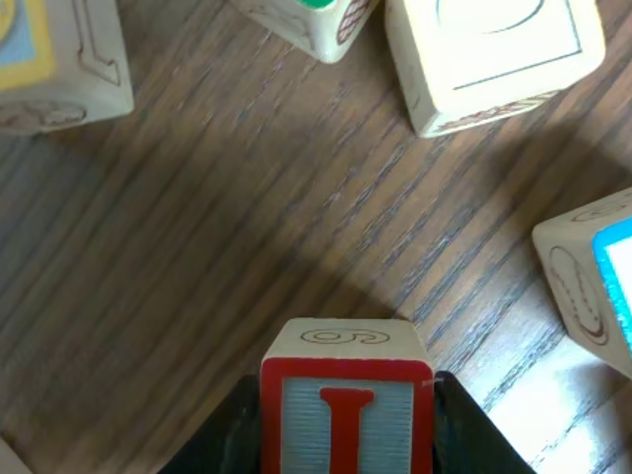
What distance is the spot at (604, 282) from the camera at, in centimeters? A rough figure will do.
8 cm
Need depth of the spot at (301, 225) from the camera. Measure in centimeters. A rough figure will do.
11 cm
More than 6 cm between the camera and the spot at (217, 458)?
yes
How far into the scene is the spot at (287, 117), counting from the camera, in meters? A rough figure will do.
0.11 m
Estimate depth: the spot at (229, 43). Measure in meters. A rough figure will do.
0.11 m
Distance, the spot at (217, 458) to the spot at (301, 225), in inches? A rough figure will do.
2 in
